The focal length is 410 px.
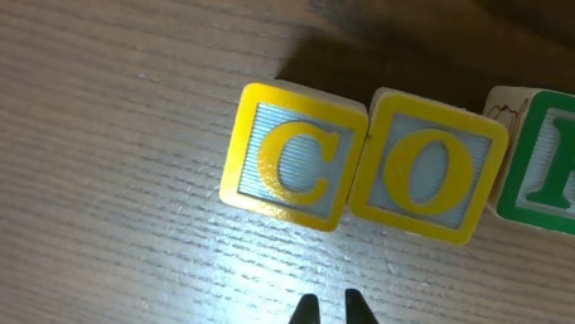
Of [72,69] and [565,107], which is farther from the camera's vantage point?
[72,69]

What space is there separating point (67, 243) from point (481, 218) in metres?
0.14

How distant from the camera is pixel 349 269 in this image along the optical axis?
0.13m

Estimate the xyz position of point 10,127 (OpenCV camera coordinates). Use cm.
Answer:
(-9.0, -1.1, 14.1)

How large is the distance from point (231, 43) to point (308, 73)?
0.02 metres

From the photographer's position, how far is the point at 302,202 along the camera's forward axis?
0.315 ft

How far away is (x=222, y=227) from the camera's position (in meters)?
0.13

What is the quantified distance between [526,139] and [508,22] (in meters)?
0.04

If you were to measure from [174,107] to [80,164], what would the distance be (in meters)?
0.04

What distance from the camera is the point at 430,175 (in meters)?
0.09

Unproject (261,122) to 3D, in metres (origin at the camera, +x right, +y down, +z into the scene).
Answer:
(-0.006, -0.009, 0.094)

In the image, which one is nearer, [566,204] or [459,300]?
[566,204]

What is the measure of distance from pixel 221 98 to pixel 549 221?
94mm

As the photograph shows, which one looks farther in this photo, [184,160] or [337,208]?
[184,160]

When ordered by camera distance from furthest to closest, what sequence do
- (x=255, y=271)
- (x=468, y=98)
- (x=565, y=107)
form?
(x=255, y=271)
(x=468, y=98)
(x=565, y=107)

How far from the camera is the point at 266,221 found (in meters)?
0.13

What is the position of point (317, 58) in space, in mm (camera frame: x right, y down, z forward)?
(9, -30, 119)

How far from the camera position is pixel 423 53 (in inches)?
4.46

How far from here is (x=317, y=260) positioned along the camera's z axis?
5.14 inches

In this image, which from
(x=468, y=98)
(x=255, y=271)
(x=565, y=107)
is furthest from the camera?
(x=255, y=271)

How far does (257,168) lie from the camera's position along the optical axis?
0.10m

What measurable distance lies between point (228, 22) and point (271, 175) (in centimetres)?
5.2

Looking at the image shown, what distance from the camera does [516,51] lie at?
0.11 meters
